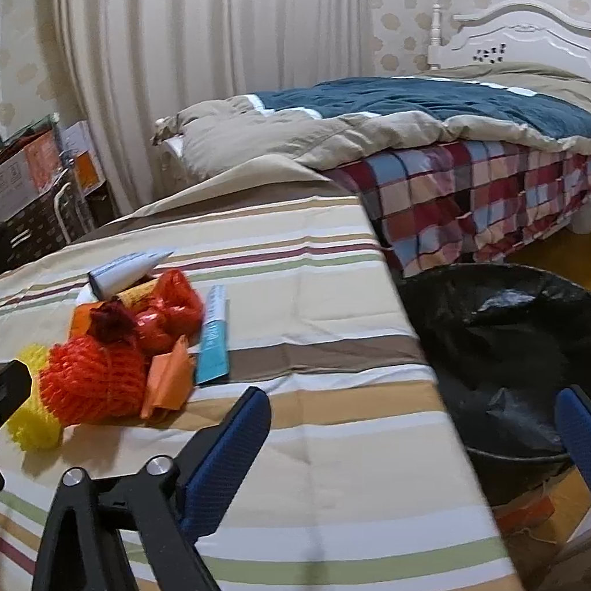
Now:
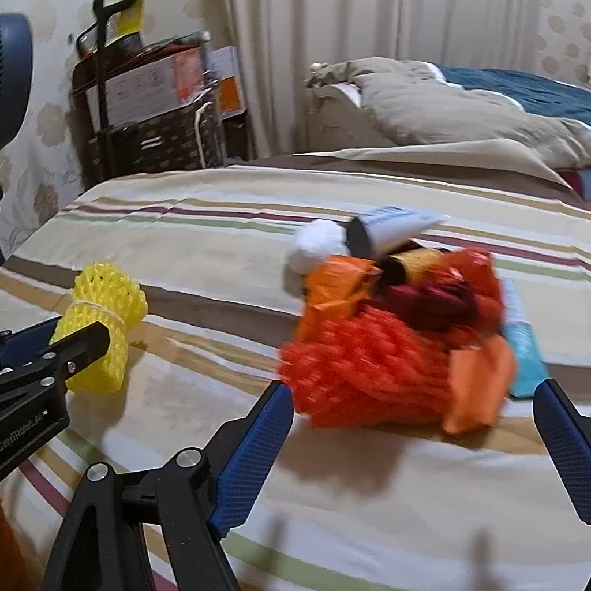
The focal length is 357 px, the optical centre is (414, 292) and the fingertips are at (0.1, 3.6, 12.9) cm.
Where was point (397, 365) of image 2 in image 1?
[75, 365]
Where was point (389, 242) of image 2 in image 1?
[118, 283]
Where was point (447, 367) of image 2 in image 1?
[143, 368]
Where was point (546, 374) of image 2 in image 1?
[225, 361]
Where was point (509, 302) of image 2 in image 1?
[212, 305]
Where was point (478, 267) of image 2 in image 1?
[165, 283]
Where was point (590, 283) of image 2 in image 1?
[310, 266]
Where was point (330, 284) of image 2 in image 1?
[77, 326]
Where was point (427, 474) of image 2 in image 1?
[135, 452]
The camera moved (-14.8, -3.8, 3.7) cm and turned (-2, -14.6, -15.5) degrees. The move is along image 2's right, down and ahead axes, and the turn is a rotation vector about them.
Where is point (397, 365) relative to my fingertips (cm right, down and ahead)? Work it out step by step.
Match in image 1: (75, 365)
Lens distortion: too large to triangulate
Depth by eye ≈ 13.5 cm
Right of the camera = (x − centre x) × depth ÷ focal length = (397 − 414) × 13.5 ÷ 357 = -0.6 cm
Down from the camera = (y − centre y) × depth ÷ focal length = (365 − 292) × 13.5 ÷ 357 = 2.8 cm
Offset = (right, down, depth) − fingertips = (-0.6, 2.8, 13.5) − (0.1, 3.6, 12.9) = (-0.7, -0.8, 0.6) cm
Between the fingers? maybe
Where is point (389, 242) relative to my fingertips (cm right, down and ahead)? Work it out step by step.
Match in image 1: (118, 283)
Lens distortion: too large to triangulate
Depth by eye ≈ 22.1 cm
Right of the camera = (x − centre x) × depth ÷ focal length = (389 − 414) × 22.1 ÷ 357 = -1.5 cm
Down from the camera = (y − centre y) × depth ÷ focal length = (242 − 292) × 22.1 ÷ 357 = -3.1 cm
Offset = (right, down, depth) − fingertips = (-1.5, -3.1, 22.1) − (0.1, 3.6, 12.9) = (-1.6, -6.7, 9.2) cm
Between the fingers? no
